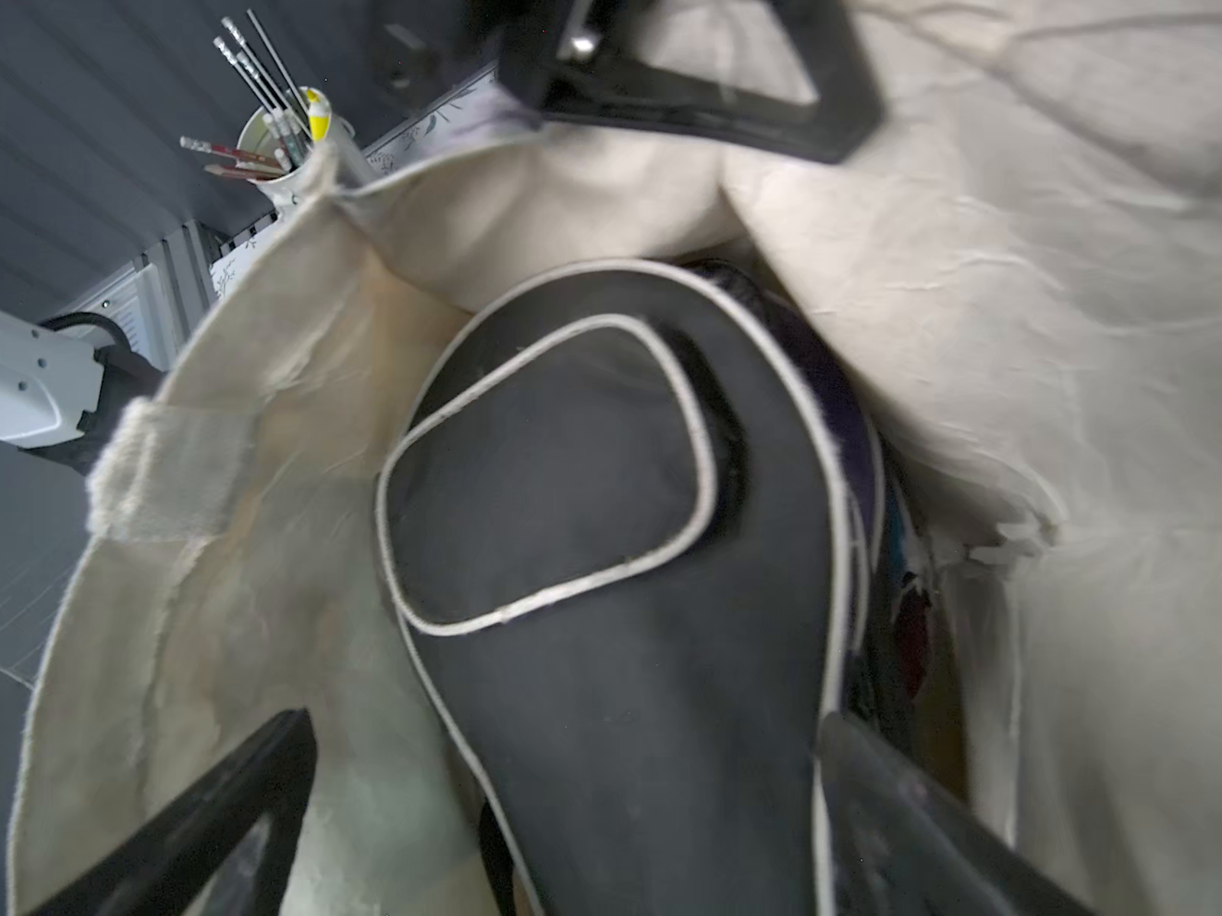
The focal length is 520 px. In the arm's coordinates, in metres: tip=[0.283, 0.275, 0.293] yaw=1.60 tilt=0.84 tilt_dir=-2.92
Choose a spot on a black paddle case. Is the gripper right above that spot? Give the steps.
Black paddle case: at (612, 514)
Where the gripper would land: (618, 710)
Offset right in the image ≈ 0.002 m
Offset up in the image ≈ 0.054 m
Image right, in the arm's axes = (cos(yaw), sin(yaw)) = (cos(1.60), sin(1.60)) = (-0.029, 1.000)
Image up, in the arm's axes = (-sin(yaw), cos(yaw)) = (-1.000, -0.029)
Move = offset right × image right + offset up × image up = 0.002 × (-0.029, 1.000) + 0.054 × (-1.000, -0.029) = (-0.054, 0.000) m
Goal = tip + move = (0.283, 0.275) + (-0.054, 0.000) = (0.229, 0.275) m
Distance to move = √((-0.054)² + 0.000²) = 0.054 m
Lined up (within 0.02 m)? 0.054 ≥ 0.02, so no
